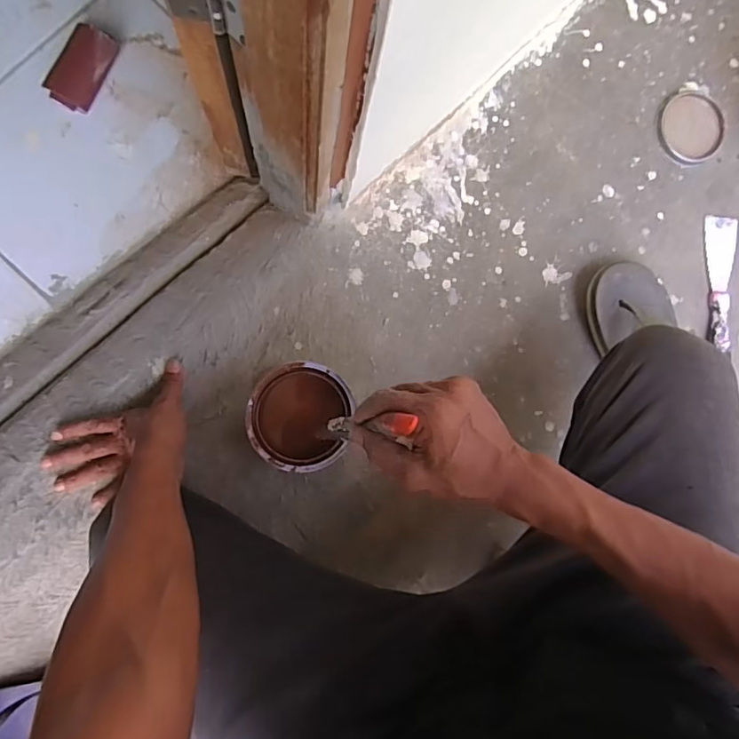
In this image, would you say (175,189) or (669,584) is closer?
(669,584)

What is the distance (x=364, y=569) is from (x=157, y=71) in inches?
28.74

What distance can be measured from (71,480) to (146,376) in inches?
5.41

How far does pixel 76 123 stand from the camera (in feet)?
2.340

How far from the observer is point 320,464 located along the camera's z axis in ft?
1.667

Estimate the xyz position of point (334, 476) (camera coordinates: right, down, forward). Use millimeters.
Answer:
(-42, 130, 626)

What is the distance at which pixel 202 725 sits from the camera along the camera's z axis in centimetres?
40.0

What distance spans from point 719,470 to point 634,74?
21.21 inches

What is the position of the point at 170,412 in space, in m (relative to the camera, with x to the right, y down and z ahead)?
(-0.204, 0.044, 0.531)

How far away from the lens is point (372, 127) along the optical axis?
0.614 m

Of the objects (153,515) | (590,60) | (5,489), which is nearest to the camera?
(153,515)

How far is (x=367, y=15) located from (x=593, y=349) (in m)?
0.505

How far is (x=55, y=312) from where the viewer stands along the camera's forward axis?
70.2 cm

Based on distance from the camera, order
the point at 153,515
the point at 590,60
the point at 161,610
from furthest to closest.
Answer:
the point at 590,60, the point at 153,515, the point at 161,610

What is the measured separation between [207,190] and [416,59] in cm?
33.6

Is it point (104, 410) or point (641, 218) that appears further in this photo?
point (641, 218)

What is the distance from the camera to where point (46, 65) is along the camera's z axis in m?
0.703

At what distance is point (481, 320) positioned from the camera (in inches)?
25.97

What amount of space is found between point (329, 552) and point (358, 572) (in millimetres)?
44

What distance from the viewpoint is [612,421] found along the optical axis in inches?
19.03

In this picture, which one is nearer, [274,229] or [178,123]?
[274,229]

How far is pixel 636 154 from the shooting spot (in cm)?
69.0

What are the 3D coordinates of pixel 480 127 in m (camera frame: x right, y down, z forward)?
(0.139, -0.304, 0.650)
